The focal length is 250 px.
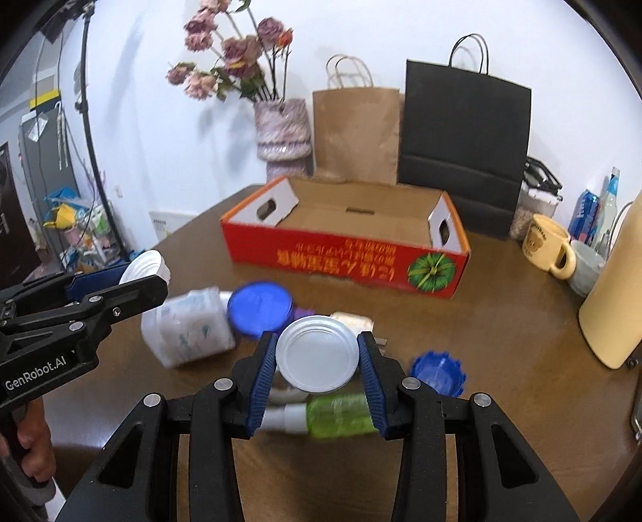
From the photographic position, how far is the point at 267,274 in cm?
33.7

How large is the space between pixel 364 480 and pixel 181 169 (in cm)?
103.5

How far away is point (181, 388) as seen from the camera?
0.20 m

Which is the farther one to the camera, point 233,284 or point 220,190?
point 220,190

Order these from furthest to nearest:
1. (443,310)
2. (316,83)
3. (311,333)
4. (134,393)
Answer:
1. (316,83)
2. (443,310)
3. (134,393)
4. (311,333)

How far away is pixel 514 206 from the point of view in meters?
0.36

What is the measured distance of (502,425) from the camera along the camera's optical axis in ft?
0.15

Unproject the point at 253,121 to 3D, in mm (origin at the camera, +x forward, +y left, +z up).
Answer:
(590, 182, 428)

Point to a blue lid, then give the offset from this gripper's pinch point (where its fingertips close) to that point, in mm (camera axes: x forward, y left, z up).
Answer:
(260,308), offset (106, 57, 1)

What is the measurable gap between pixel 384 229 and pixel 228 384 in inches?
15.80

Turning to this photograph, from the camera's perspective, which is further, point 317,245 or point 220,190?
point 220,190

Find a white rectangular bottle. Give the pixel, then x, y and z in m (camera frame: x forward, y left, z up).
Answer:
[188,331], at (0.194, 0.115, -0.052)

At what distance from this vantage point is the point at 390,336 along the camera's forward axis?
0.24m

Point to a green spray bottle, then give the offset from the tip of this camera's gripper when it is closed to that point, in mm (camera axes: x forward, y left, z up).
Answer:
(337, 413), offset (28, -13, -66)

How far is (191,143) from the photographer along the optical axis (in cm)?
70.8

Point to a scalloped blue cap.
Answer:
(437,371)

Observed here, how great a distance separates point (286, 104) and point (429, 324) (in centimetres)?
48.9

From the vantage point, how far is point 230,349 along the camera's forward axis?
9.32 inches

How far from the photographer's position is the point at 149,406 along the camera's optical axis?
0.175 feet

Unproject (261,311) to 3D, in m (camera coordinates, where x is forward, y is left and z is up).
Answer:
(0.232, 0.054, -0.038)

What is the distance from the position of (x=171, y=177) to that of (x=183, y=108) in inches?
12.34
